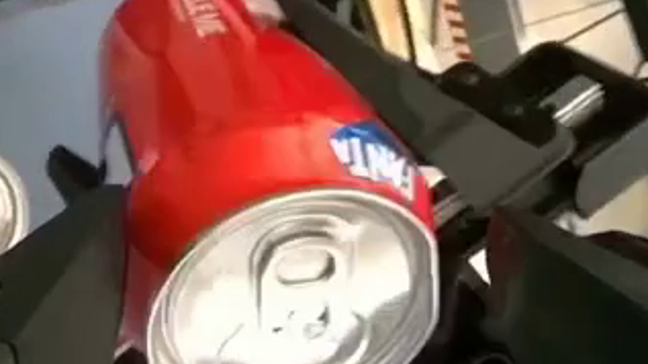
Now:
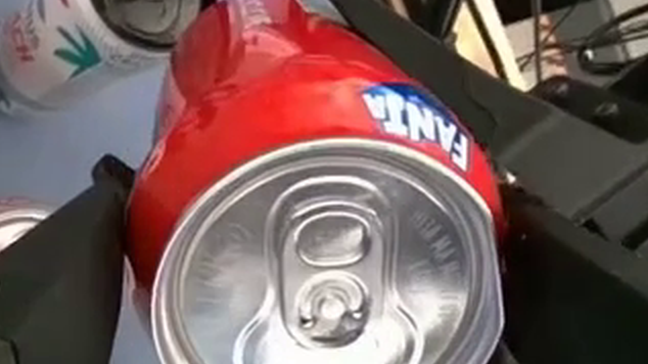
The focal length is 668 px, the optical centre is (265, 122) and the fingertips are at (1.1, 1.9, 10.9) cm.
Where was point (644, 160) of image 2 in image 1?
[543, 161]
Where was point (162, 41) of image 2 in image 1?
out of view
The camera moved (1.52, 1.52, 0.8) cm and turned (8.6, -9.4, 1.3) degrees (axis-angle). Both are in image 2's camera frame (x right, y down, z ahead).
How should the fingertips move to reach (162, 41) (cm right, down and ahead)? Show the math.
Match in image 1: out of view, so can't triangulate
Estimated depth ≈ 24.5 cm
Right of the camera = (x - centre x) · depth / focal length = (162 - 265) · 24.5 / 668 = -3.8 cm
Down from the camera = (y - centre y) · depth / focal length = (41 - 122) · 24.5 / 668 = -3.0 cm
From the fingertips = (right, down, depth) - fingertips = (-3.8, -3.0, 24.5) - (1.1, 1.9, 10.9) = (-4.9, -4.9, 13.6) cm
Between the fingers? no
